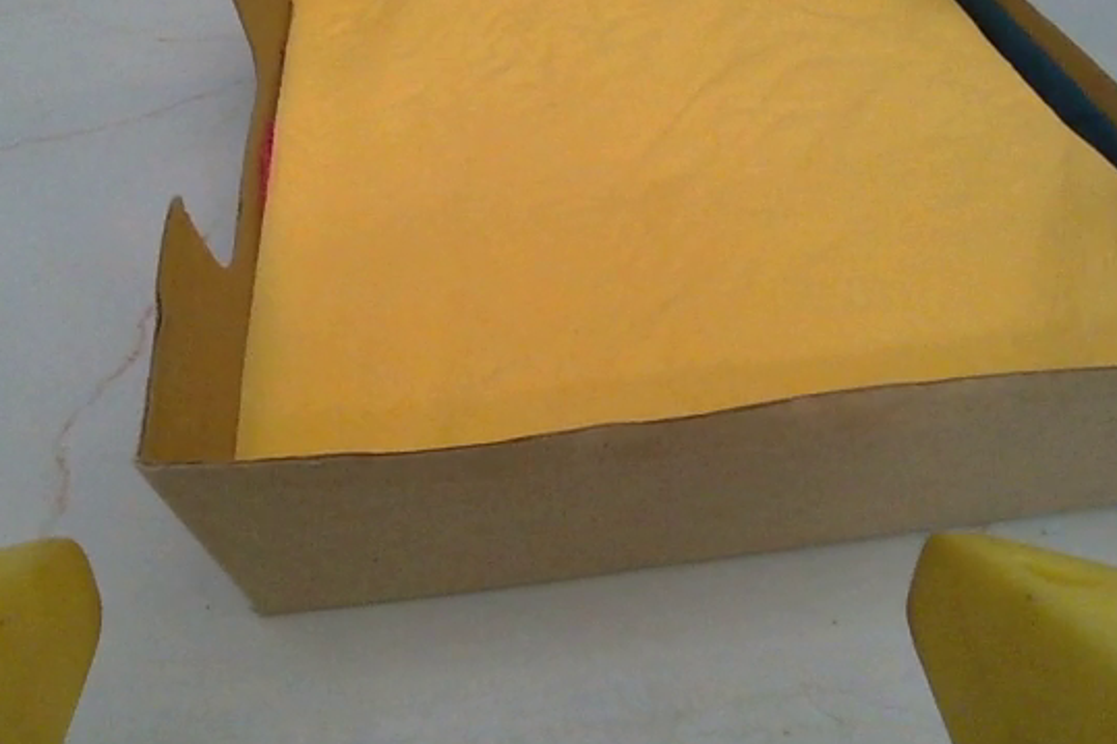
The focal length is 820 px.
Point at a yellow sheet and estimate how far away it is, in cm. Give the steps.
Position in the image: (718, 173)
Endpoints: (263, 228), (1066, 130)
Span in pixels = √((1066 − 263)² + (228 − 130)²) = 809 px
True span ≈ 20.0 cm
Distance from the camera = focal length × true span ÷ span in pixels = 820 × 20.0 ÷ 809 = 20.3 cm
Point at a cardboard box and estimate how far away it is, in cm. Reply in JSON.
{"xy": [311, 531], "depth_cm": 12.4}
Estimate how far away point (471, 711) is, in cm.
14.1
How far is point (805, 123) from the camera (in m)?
0.213
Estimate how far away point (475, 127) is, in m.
0.221
